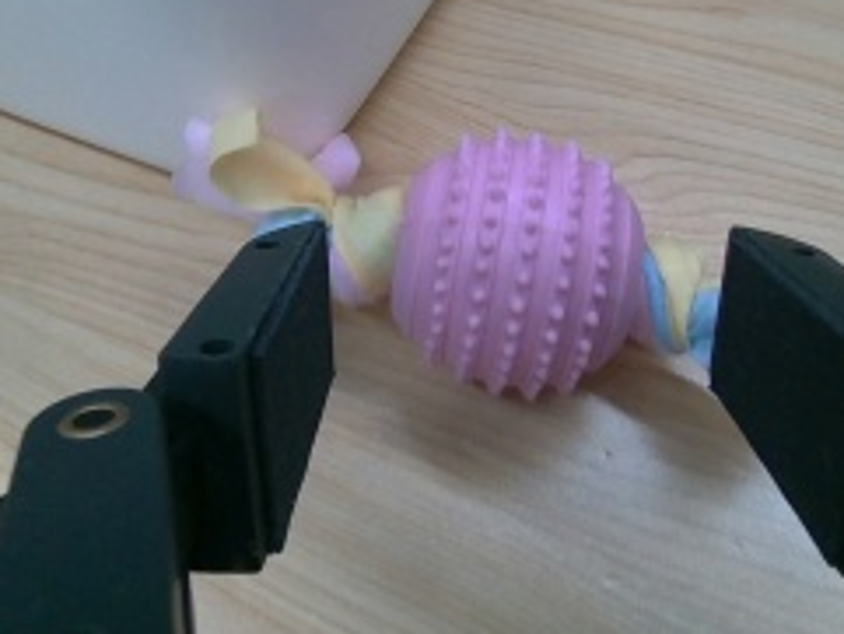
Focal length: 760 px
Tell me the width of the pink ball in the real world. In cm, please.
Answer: The pink ball: about 5.0 centimetres.
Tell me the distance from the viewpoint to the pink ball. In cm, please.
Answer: Maybe 14.9 centimetres.
